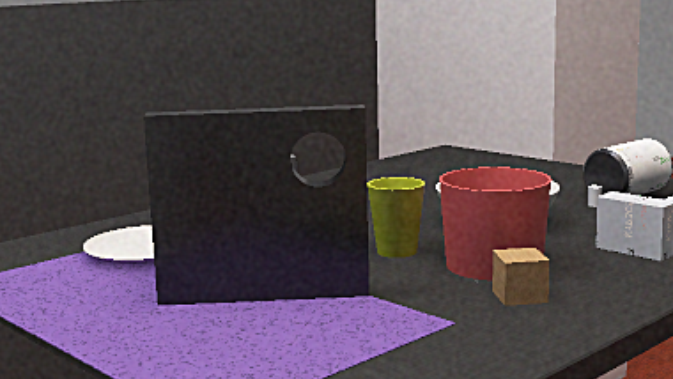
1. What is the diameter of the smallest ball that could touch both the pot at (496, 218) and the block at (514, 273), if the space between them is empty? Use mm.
~27 mm
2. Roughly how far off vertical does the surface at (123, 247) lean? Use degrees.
~88°
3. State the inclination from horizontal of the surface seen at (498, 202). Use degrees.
~86°
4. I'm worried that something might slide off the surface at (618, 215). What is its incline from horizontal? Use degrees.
~90°
